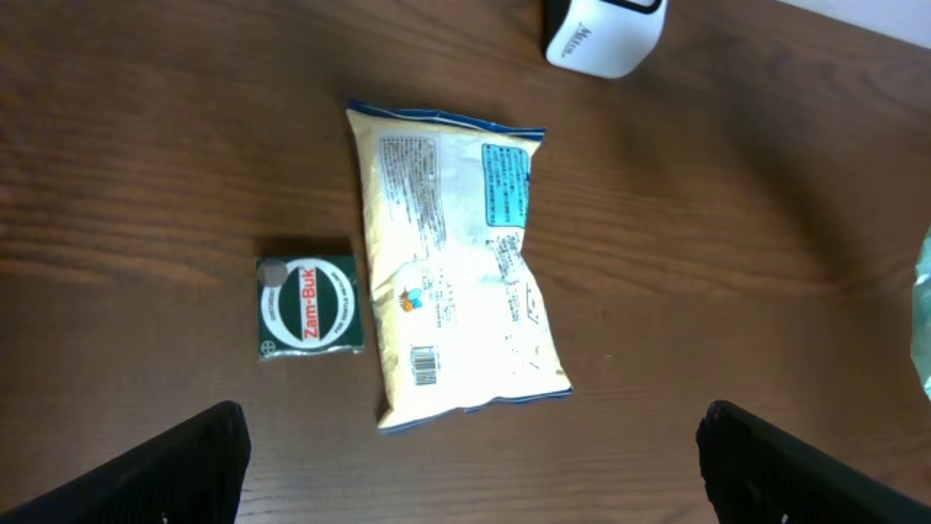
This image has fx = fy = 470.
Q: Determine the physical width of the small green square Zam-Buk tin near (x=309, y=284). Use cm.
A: About 6.0 centimeters.
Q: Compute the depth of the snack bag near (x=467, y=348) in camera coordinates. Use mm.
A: About 306 millimeters.
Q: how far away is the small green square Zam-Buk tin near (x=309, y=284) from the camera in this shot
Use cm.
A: About 29.5 centimeters.
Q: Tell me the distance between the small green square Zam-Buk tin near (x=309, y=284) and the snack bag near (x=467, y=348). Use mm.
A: About 108 millimeters.
